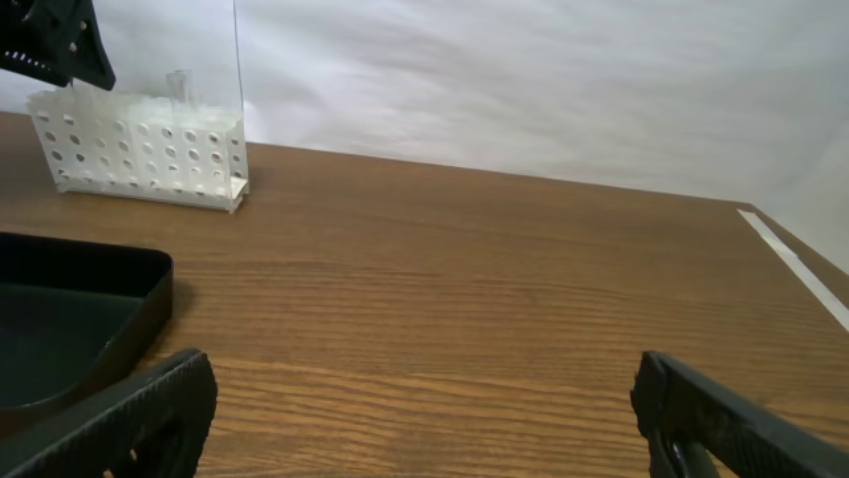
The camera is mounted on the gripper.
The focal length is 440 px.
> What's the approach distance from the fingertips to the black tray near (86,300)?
18.6 centimetres
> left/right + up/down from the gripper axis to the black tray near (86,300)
25.5 centimetres to the left and 11.7 centimetres down
